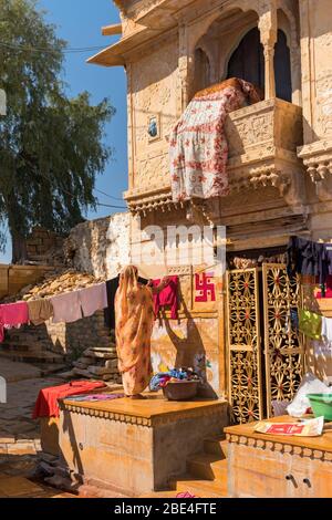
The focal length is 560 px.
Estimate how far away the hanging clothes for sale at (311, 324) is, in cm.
693.4
